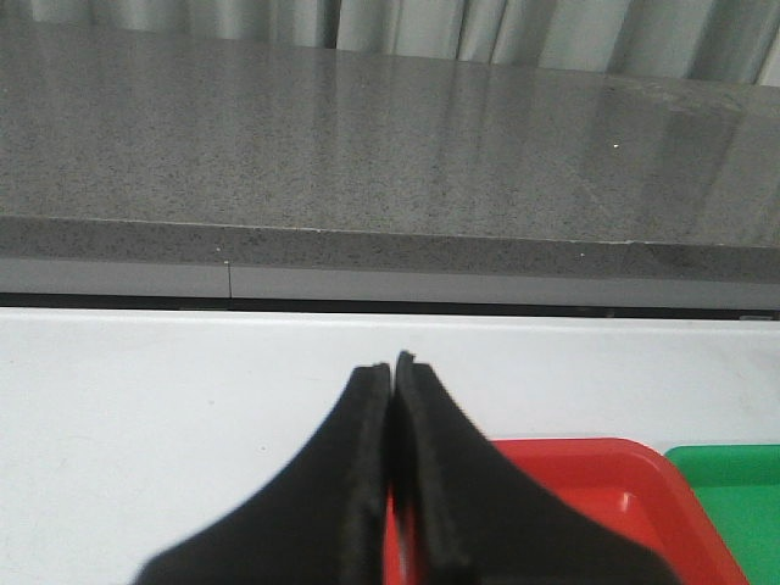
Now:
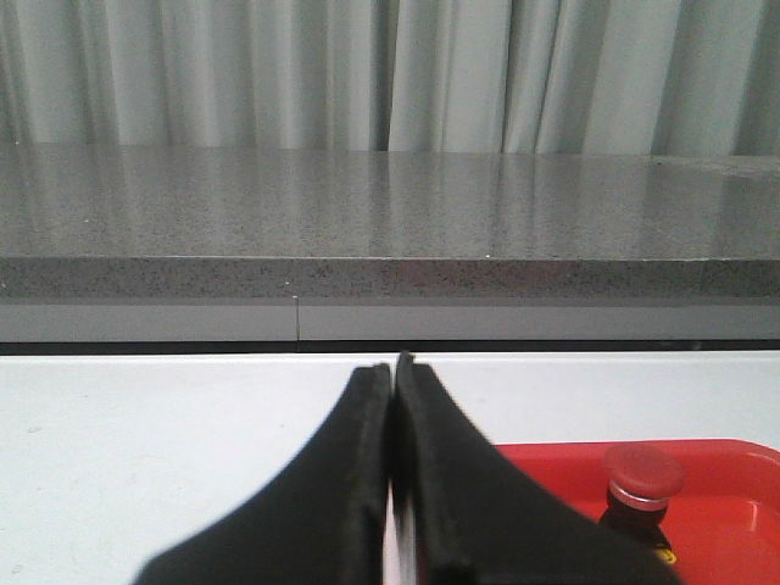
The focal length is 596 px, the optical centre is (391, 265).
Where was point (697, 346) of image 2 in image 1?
[611, 314]
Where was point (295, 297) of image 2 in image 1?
[226, 263]
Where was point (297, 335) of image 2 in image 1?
[230, 295]
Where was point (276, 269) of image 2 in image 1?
[206, 236]
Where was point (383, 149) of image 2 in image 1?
[331, 46]
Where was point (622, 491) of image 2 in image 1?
hidden
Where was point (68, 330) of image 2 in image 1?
out of view
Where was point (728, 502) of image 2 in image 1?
[607, 494]
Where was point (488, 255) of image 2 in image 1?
[424, 229]
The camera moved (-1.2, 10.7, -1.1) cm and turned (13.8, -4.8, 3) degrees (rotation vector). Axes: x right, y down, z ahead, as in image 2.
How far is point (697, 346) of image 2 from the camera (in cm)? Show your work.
In image 1: (611, 314)
Lens distortion: small
Corrected for the turn = (611, 314) rotated by (-13.8, 4.8, -3) degrees = (689, 455)
Disparity in y = 455 - 346 = 109 px
Pixels from centre = 455 - 265 = 190 px
Depth = (focal length * move down - pixels from centre * move ahead) / disparity = (596 * 10.7 - 190 * (-1.1)) / 109 = (6377.2 - (-209)) / 109 = 6586.2 / 109 = 60.4 cm
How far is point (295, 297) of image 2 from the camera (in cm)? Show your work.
In image 1: (226, 263)
Lens distortion: small
Corrected for the turn = (226, 263) rotated by (-13.8, 4.8, -3) degrees = (279, 415)
Disparity in y = 415 - 297 = 118 px
Pixels from centre = 415 - 265 = 150 px
Depth = (focal length * move down - pixels from centre * move ahead) / disparity = (596 * 10.7 - 150 * (-1.1)) / 118 = (6377.2 - (-165)) / 118 = 6542.2 / 118 = 55.4 cm
